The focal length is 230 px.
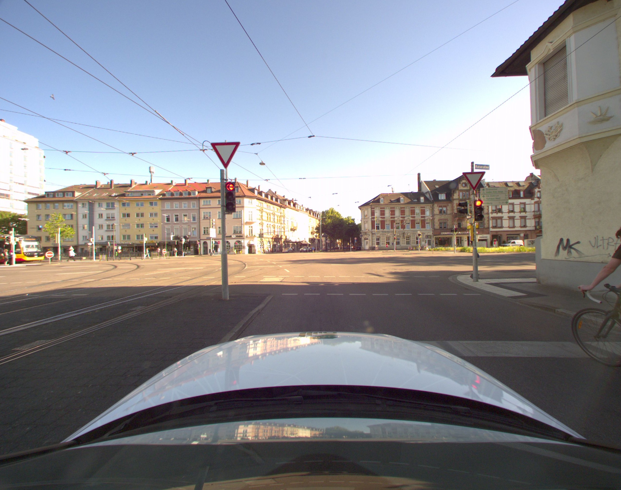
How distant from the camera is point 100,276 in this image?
1256cm

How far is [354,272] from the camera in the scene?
1225 cm

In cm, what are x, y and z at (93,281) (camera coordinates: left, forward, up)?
(1021, 1070, -171)

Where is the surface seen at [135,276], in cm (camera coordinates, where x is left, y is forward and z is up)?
(914, 1181, -166)

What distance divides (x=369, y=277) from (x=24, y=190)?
122 metres

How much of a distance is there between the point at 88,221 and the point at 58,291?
70.0 meters

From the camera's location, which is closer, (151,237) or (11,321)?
(11,321)

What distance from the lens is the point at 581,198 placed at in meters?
6.41

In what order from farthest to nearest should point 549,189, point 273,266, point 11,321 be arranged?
1. point 273,266
2. point 549,189
3. point 11,321

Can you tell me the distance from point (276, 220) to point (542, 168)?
6683 centimetres

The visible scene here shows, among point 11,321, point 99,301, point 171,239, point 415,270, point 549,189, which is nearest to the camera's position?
point 11,321

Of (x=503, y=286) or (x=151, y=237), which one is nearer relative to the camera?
(x=503, y=286)

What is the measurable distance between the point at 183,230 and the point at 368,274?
59.4 metres

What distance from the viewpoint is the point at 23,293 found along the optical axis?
25.8 feet

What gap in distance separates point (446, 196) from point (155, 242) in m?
73.7

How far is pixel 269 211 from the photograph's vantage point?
66891mm

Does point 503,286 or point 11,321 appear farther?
point 503,286

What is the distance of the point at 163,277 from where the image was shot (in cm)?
1129

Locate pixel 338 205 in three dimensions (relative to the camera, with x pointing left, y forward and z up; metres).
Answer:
(-2.40, 23.77, 3.82)

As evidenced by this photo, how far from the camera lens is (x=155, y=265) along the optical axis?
19447mm

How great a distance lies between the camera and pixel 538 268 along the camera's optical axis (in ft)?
25.4

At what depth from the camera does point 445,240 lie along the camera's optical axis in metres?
67.4

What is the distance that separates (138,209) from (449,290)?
71299 mm
